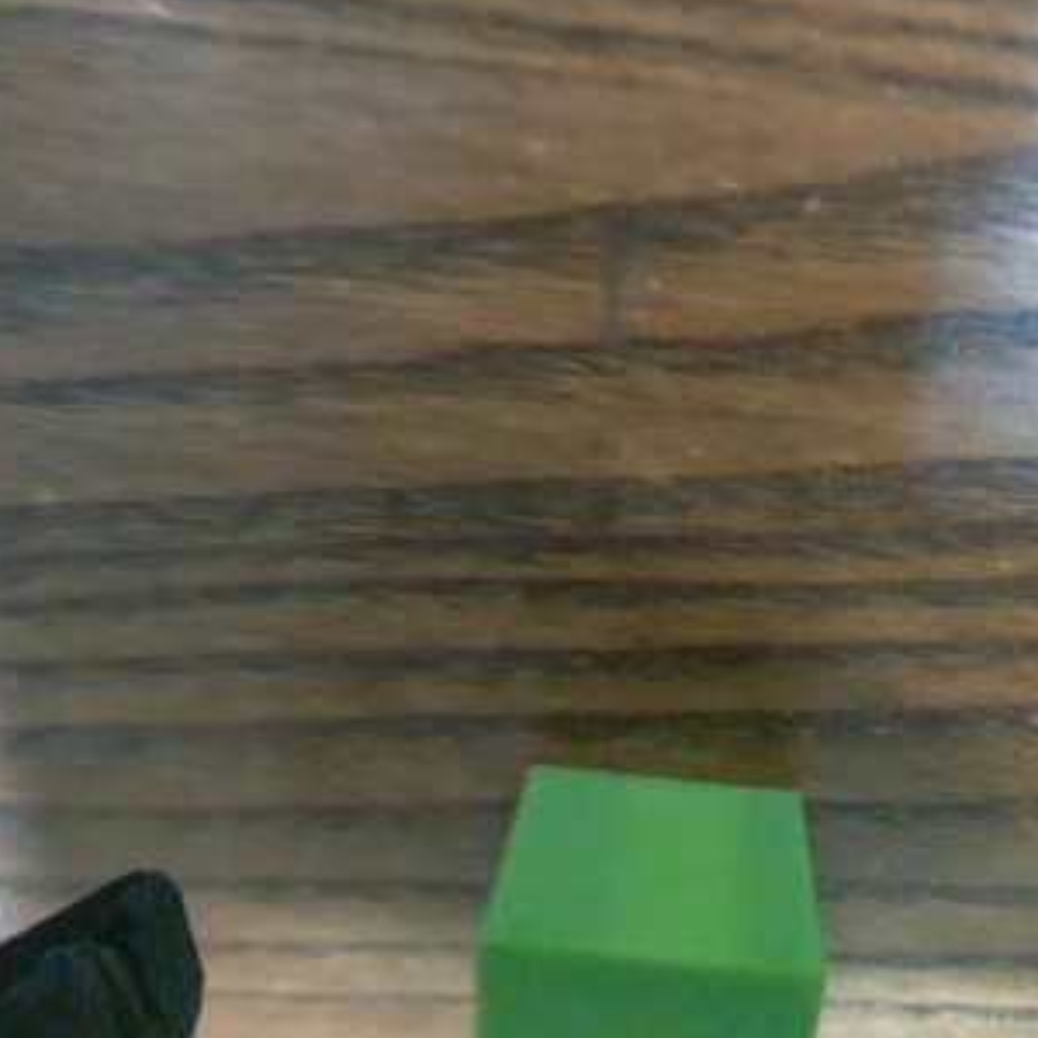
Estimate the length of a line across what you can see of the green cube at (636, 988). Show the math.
Physical span: about 2.6 cm
Edge pixels: (479, 979), (821, 1000)
Span in pixels = sqrt((821 - 479)^2 + (1000 - 979)^2) = 343 px
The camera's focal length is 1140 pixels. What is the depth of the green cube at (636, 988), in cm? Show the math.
Depth = focal length * physical span / span in pixels = 1140 * 2.6 / 343 = 8.6 cm
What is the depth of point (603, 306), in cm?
9.4
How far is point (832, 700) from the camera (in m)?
0.105
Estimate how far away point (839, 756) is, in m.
0.107
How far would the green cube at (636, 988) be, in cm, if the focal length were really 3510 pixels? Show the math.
Depth = focal length * physical span / span in pixels = 3510 * 2.6 / 343 = 26.6 cm
